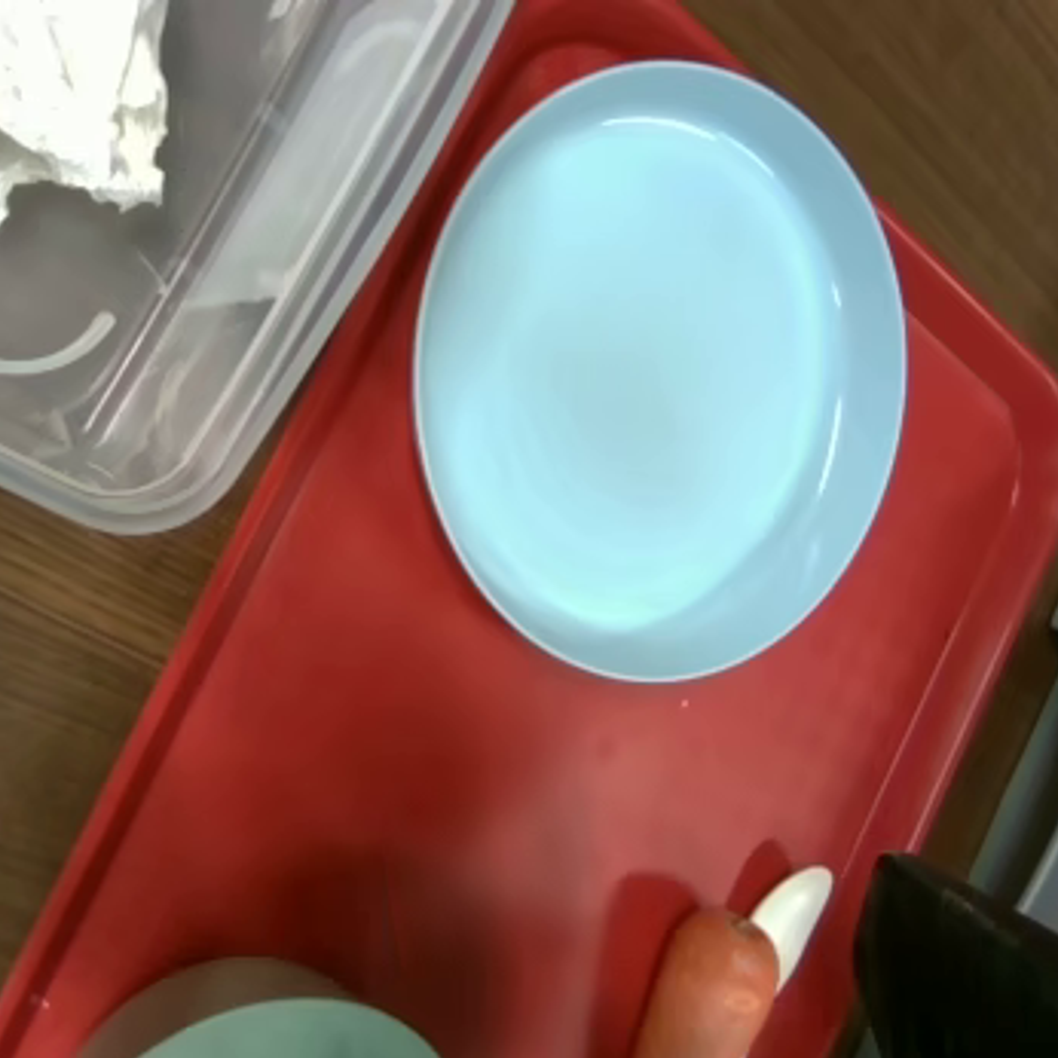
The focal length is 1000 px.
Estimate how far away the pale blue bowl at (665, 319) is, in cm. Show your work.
Physical size ~ 18.7 cm
Edges: (660, 65), (660, 680)
Size in the image = 680 - 65 = 615 px
Distance from the camera = focal length * physical size / size in the image = 1000 * 18.7 / 615 = 30.4 cm
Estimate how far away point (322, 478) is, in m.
0.279
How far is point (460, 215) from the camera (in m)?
0.276
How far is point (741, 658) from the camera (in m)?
0.327
